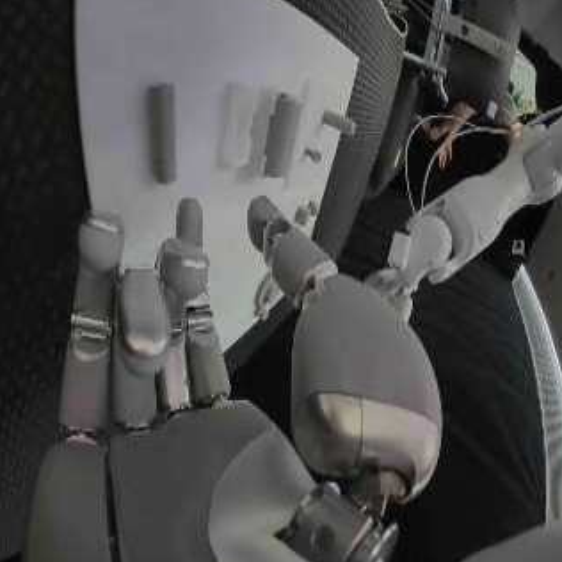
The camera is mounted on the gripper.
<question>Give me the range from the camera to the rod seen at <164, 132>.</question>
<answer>roughly 11.6 cm</answer>
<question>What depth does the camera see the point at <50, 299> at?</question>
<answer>roughly 10.7 cm</answer>
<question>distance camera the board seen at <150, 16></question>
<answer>roughly 8.4 cm</answer>
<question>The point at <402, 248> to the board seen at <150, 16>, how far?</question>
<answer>roughly 42.2 cm</answer>
